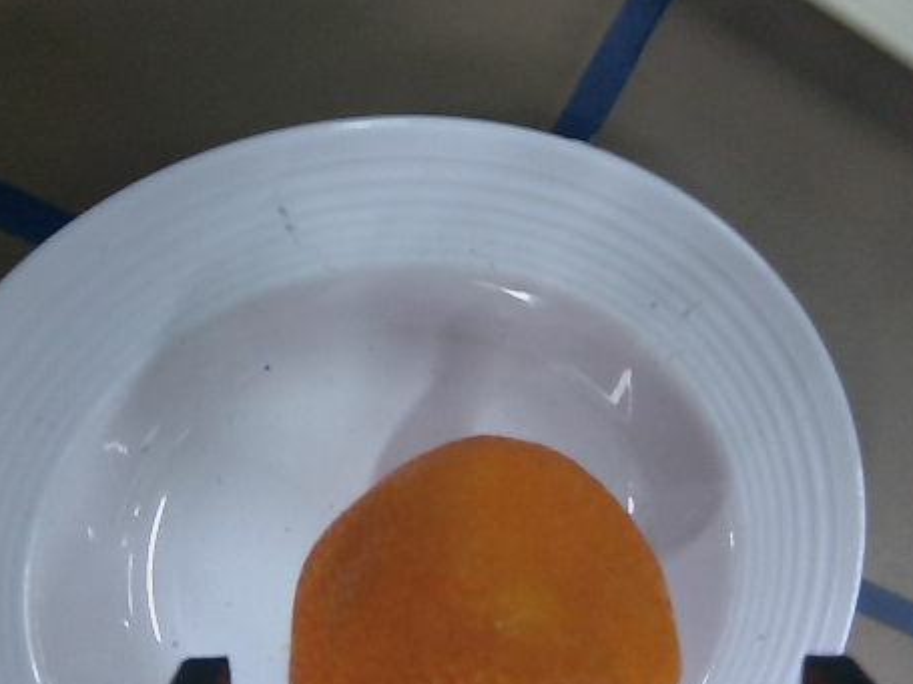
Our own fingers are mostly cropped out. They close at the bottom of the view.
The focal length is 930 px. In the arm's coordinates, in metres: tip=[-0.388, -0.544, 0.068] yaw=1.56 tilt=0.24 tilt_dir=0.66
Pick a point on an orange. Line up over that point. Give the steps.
Orange: pixel (484, 644)
Where the gripper would land: (501, 667)
Gap right in the picture ~ -0.003 m
Gap up in the picture ~ 0.004 m
Picture right, in the arm's axes = (cos(yaw), sin(yaw)) = (cos(1.56), sin(1.56)) = (0.011, 1.000)
Picture up, in the arm's axes = (-sin(yaw), cos(yaw)) = (-1.000, 0.011)
Move = gap right * picture right + gap up * picture up = -0.003 * (0.011, 1.000) + 0.004 * (-1.000, 0.011) = (-0.004, -0.003) m
Target = tip + move = (-0.388, -0.544) + (-0.004, -0.003) = (-0.392, -0.547) m
Distance to move = sqrt((-0.004)**2 + (-0.003)**2) = 0.005 m
Lined up before the move (within 0.02 m)? 0.005 < 0.02, so yes
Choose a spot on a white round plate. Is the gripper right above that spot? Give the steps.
White round plate: pixel (316, 303)
Where the gripper would land: (501, 667)
Gap right in the picture ~ -0.028 m
Gap up in the picture ~ 0.056 m
Picture right, in the arm's axes = (cos(yaw), sin(yaw)) = (cos(1.56), sin(1.56)) = (0.011, 1.000)
Picture up, in the arm's axes = (-sin(yaw), cos(yaw)) = (-1.000, 0.011)
Move = gap right * picture right + gap up * picture up = -0.028 * (0.011, 1.000) + 0.056 * (-1.000, 0.011) = (-0.056, -0.027) m
Target = tip + move = (-0.388, -0.544) + (-0.056, -0.027) = (-0.444, -0.571) m
Distance to move = sqrt((-0.056)**2 + (-0.027)**2) = 0.062 m
Lined up (within 0.02 m)? 0.062 >= 0.02, so no
